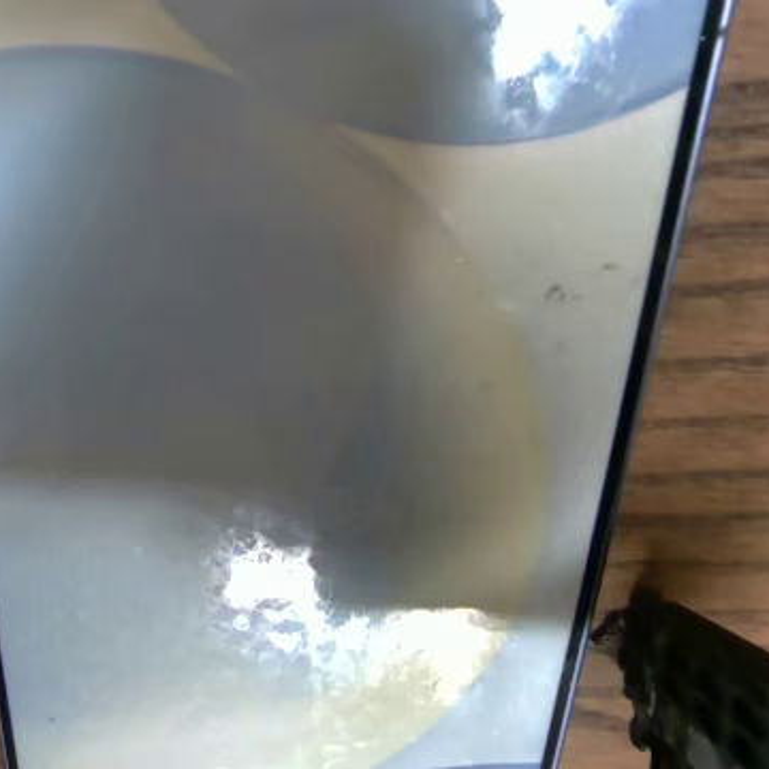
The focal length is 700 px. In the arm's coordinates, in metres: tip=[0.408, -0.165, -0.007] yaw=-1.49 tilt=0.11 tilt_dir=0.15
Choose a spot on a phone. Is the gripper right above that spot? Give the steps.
Phone: at (304, 214)
Going straight down, the gripper lands at: (296, 631)
Gap right in the image ≈ 0.001 m
Gap up in the image ≈ 0.056 m
Image right, in the arm's axes = (cos(yaw), sin(yaw)) = (cos(-1.49), sin(-1.49)) = (0.081, -0.997)
Image up, in the arm's axes = (-sin(yaw), cos(yaw)) = (0.997, 0.081)
Move = gap right × image right + gap up × image up = 0.001 × (0.081, -0.997) + 0.056 × (0.997, 0.081) = (0.056, 0.004) m
Goal = tip + move = (0.408, -0.165) + (0.056, 0.004) = (0.464, -0.161) m
Distance to move = √(0.056² + 0.004²) = 0.056 m
Lined up (within 0.02 m)? 0.056 ≥ 0.02, so no
